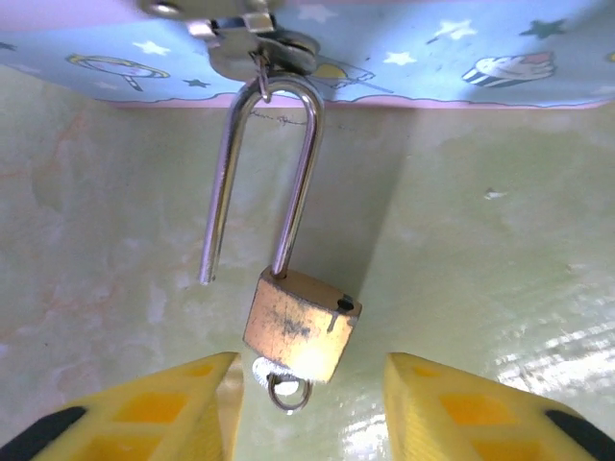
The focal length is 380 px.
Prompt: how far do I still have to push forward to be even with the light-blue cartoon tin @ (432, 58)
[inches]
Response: 0.6 in.

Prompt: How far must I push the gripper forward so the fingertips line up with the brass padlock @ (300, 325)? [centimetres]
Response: 1.0 cm.

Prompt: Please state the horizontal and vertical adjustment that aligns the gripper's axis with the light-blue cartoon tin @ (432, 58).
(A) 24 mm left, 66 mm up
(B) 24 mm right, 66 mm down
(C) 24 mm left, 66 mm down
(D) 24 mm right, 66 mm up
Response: D

